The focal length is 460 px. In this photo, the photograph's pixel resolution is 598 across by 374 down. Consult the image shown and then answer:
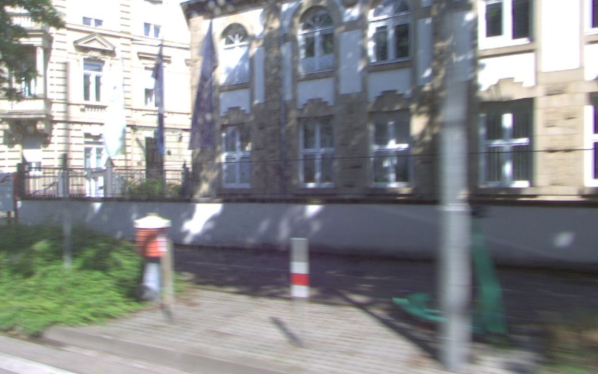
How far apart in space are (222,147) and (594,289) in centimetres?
1278

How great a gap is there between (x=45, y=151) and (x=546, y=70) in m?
21.5

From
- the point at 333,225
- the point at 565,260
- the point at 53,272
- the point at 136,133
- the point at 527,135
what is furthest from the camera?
the point at 136,133

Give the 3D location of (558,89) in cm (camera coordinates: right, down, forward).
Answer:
(659, -241, 1263)

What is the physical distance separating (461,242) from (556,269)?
4.40 m

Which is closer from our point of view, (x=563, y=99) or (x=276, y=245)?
(x=276, y=245)

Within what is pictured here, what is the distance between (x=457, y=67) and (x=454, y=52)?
0.12 m

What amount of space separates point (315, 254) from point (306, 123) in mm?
8074

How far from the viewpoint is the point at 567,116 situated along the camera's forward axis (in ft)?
41.3

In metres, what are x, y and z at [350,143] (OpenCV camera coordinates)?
(1.59, -1.31, 14.84)

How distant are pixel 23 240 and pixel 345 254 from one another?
5329 mm

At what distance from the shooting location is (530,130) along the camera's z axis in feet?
42.7

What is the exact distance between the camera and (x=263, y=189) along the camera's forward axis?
16083mm

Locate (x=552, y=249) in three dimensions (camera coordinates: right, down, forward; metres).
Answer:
(3.72, 0.90, 7.30)

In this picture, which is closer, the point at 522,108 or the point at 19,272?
the point at 19,272

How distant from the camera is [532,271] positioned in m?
7.35

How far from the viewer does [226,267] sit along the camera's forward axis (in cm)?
783

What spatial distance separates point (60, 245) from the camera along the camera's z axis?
5.69 m

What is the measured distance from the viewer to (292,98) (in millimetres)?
15645

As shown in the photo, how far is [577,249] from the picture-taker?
7193mm

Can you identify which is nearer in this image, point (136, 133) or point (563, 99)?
point (563, 99)

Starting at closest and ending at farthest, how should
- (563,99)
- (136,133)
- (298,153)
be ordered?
(563,99) → (298,153) → (136,133)

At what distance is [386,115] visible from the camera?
592 inches
